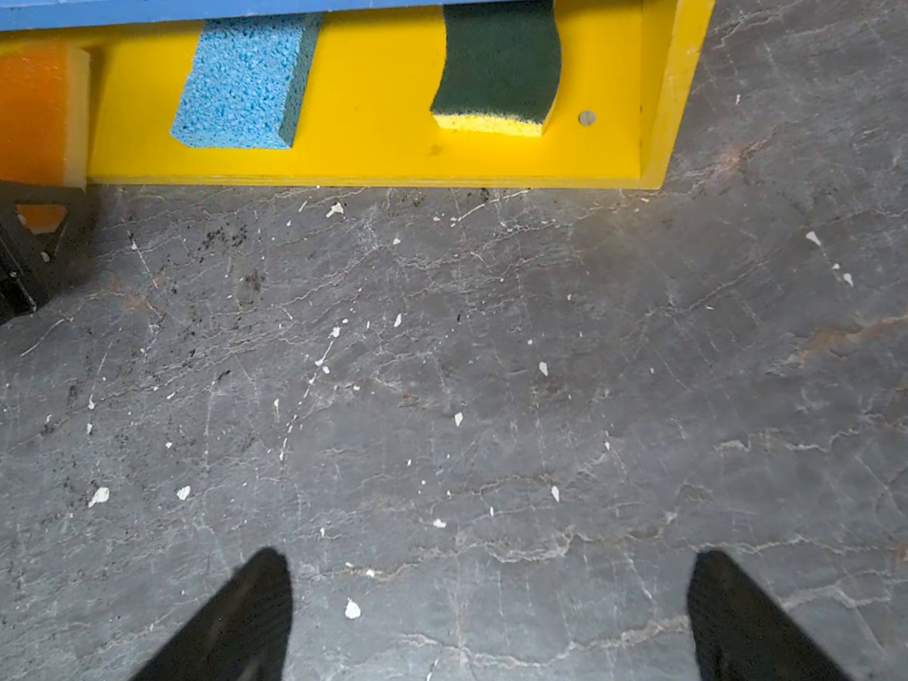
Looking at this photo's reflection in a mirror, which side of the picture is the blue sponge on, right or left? Right.
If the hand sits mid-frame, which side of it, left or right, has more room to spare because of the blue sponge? Right.
